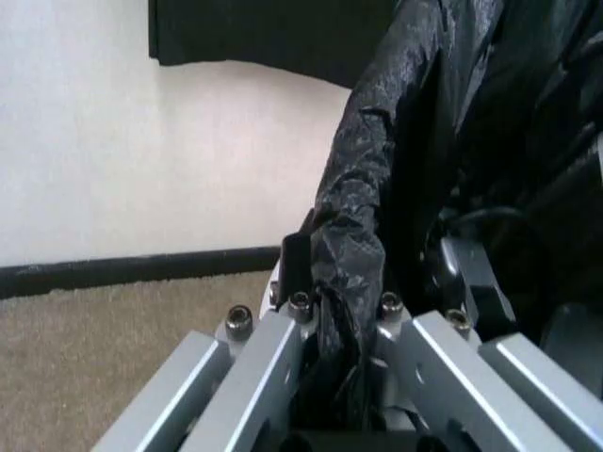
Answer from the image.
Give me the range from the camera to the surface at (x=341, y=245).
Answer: Approximately 9.4cm
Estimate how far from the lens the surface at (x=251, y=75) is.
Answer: Approximately 41.6cm
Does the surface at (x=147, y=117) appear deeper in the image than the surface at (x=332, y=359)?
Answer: Yes
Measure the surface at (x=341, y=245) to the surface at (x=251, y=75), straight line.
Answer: Approximately 36.8cm
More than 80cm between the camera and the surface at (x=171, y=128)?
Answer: No
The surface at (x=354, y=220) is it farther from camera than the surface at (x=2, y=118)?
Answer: No
